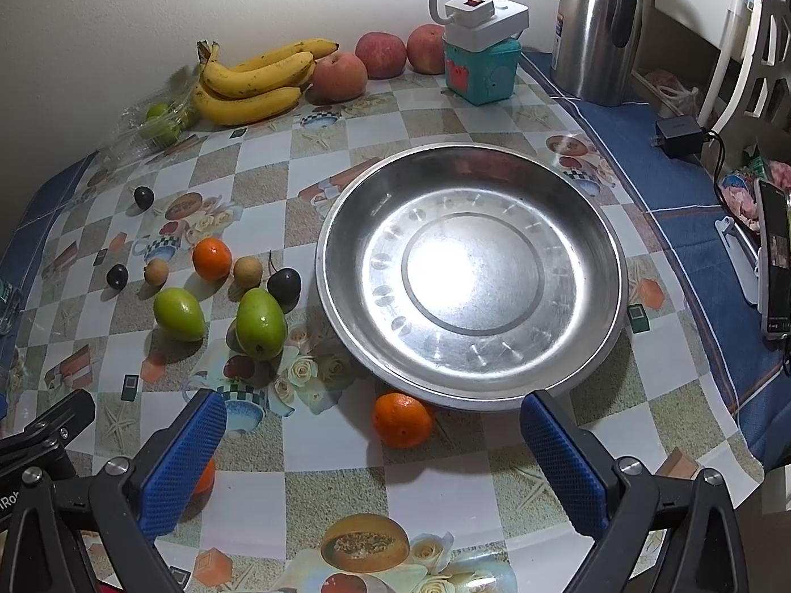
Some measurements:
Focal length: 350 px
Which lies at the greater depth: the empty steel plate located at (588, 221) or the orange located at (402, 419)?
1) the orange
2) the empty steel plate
2) the empty steel plate
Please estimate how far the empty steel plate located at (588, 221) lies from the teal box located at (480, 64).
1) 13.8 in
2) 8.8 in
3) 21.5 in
2) 8.8 in
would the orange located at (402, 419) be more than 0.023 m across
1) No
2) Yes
2) Yes
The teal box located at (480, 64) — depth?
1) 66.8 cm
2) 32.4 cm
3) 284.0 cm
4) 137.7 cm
2) 32.4 cm
